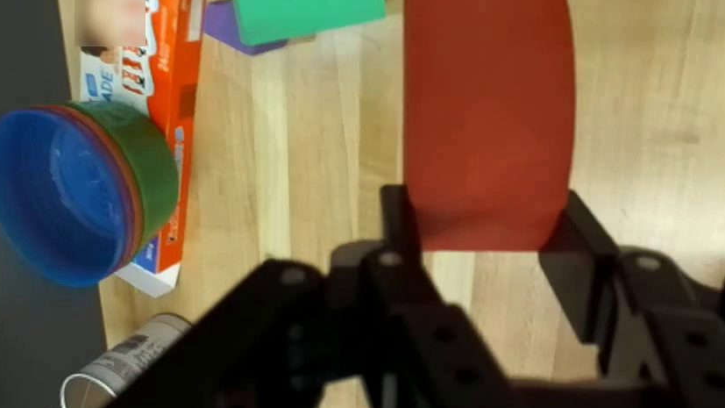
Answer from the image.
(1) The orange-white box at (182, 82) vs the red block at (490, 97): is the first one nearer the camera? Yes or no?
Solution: No.
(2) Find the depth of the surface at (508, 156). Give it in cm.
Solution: 14.5 centimeters.
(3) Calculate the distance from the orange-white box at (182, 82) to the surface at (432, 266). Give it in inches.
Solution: 8.0 inches.
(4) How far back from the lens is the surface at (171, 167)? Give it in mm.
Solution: 429 millimeters.
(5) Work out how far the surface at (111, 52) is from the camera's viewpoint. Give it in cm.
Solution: 42.4 centimeters.
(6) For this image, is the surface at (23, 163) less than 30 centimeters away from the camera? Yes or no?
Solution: No.
